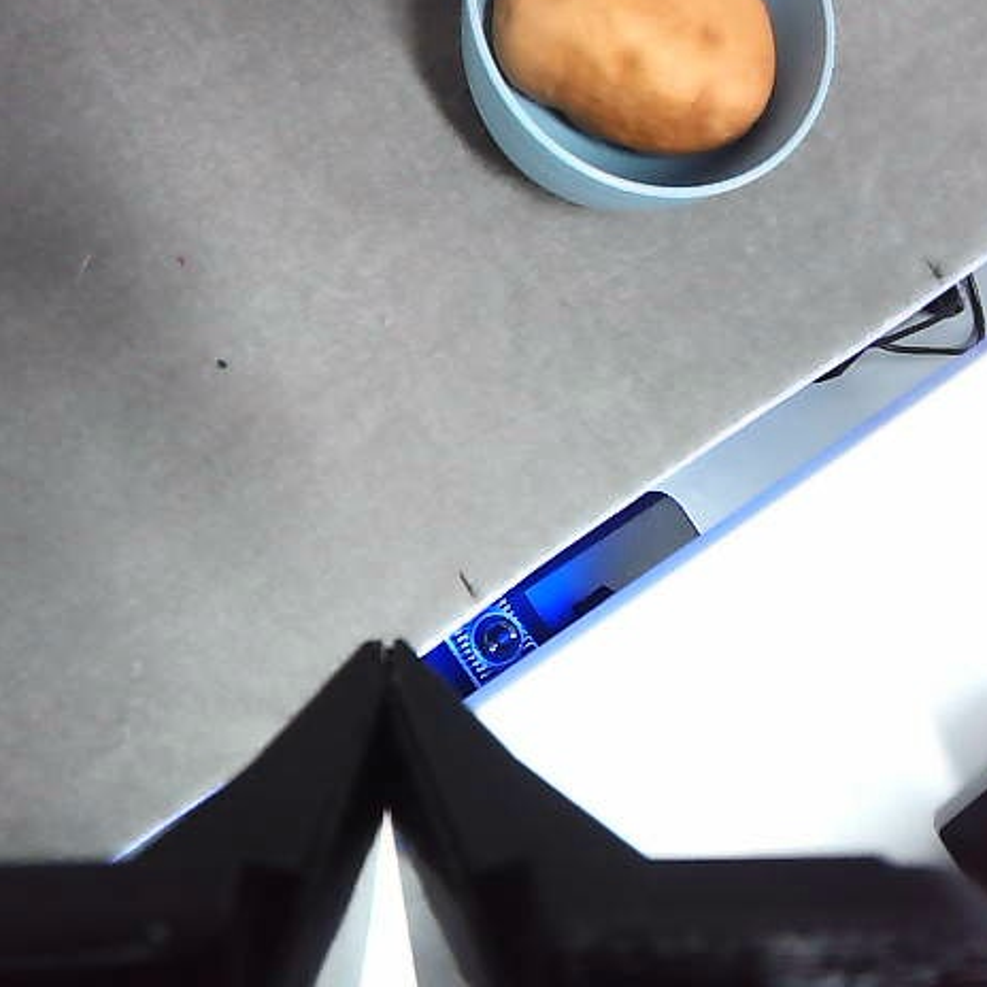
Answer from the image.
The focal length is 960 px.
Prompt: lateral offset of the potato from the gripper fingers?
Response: Maybe 81 mm to the right.

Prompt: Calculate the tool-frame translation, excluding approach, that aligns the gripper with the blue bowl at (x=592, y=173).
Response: Shift 61 mm to the right and 55 mm up.

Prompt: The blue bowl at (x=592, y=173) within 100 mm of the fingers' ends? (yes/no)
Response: No

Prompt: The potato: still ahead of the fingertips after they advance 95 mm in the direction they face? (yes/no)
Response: Yes

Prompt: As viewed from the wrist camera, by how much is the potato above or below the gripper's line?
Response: 88 mm up in the wrist view.

